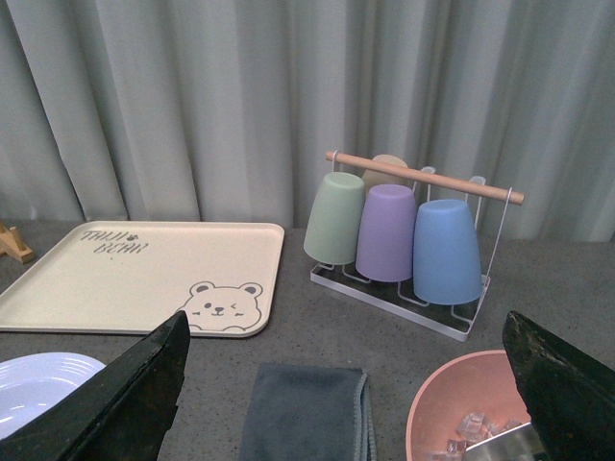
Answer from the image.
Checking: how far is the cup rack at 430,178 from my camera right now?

46.8 cm

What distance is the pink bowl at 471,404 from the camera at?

33.4 cm

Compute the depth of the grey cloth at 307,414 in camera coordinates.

37.4 cm

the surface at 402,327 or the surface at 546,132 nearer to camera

The surface at 402,327

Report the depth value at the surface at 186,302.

53.1 cm

